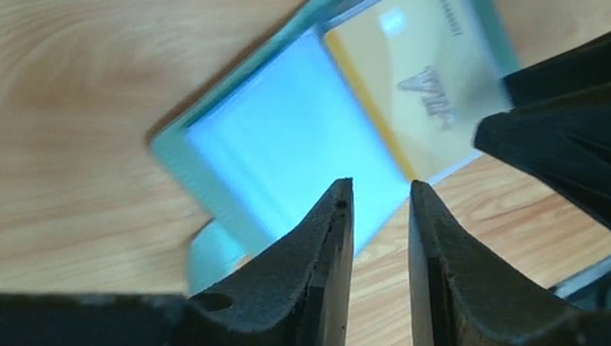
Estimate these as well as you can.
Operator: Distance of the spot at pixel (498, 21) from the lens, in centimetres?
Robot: 26.7 centimetres.
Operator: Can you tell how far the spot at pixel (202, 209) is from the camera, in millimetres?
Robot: 224 millimetres.
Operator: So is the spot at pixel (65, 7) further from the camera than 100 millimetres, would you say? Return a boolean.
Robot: True
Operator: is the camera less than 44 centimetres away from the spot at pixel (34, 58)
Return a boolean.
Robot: True
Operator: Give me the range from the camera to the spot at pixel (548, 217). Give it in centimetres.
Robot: 34.2 centimetres.
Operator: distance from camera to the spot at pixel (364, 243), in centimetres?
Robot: 26.0 centimetres.
